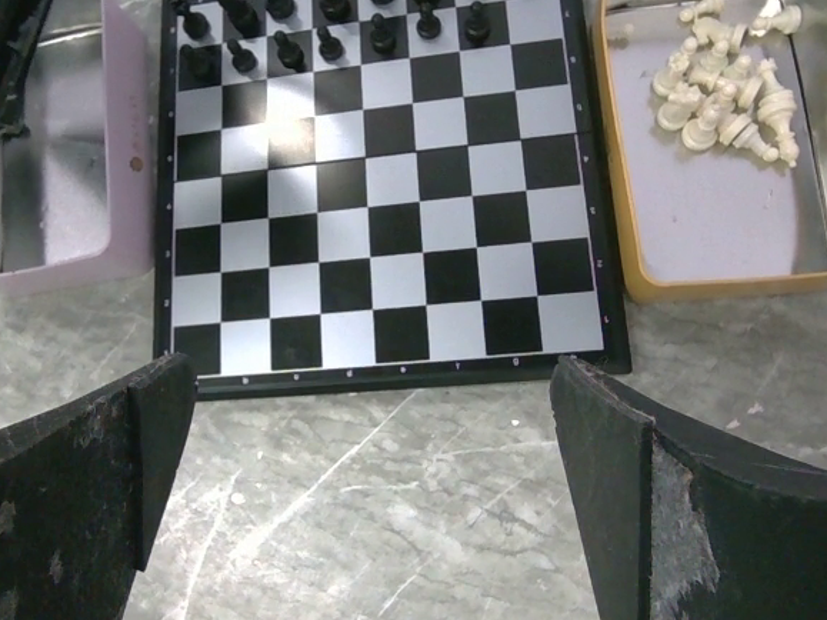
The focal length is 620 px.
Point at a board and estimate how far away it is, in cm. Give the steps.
Pixel: (386, 237)
Opposite edges: (158, 190), (601, 157)
Apparent span = √((601 − 158)² + (190 − 157)²) = 444 px
Actual span ≈ 27.8 cm
Depth = focal length × actual span / apparent span = 620 × 27.8 / 444 = 38.8 cm
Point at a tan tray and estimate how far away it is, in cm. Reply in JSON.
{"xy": [739, 226], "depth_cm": 35.6}
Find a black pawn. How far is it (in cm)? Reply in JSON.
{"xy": [332, 50], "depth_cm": 39.7}
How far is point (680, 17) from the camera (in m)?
0.38
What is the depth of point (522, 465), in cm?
35.1
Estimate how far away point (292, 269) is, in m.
0.38
